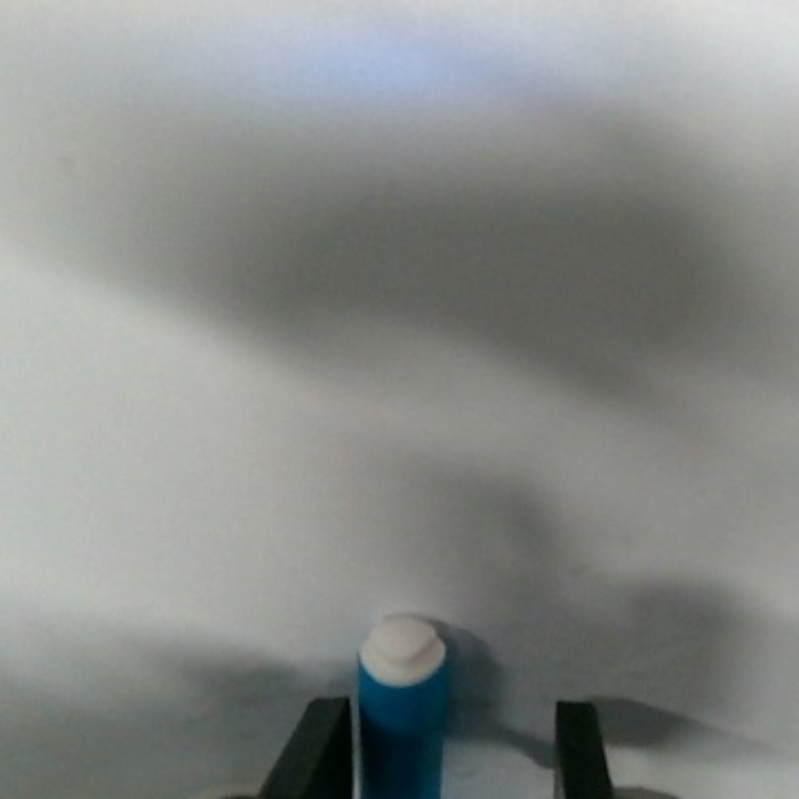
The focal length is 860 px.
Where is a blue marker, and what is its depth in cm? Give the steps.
Position in the image: (401, 795)
Edges: (361, 791), (441, 791)
Size in pixels = 441 - 361 = 80 px
Actual size ≈ 1.5 cm
Depth = focal length * actual size / size in pixels = 860 * 1.5 / 80 = 16.1 cm
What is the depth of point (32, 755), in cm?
17.3
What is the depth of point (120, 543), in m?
0.154
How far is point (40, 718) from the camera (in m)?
0.169
